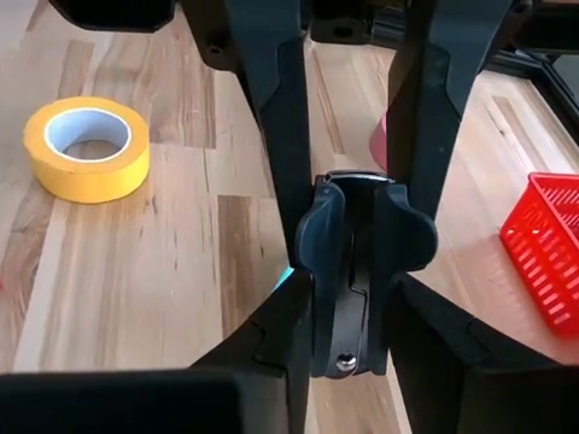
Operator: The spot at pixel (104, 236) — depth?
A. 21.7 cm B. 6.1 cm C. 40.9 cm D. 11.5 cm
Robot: A
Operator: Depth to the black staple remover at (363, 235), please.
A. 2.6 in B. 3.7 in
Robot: B
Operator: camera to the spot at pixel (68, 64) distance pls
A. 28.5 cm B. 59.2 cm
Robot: A
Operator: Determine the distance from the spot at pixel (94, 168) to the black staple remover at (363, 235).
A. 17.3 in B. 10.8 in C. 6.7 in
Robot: C
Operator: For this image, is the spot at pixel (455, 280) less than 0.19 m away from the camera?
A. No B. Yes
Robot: A
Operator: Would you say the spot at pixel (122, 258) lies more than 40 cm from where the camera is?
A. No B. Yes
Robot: A
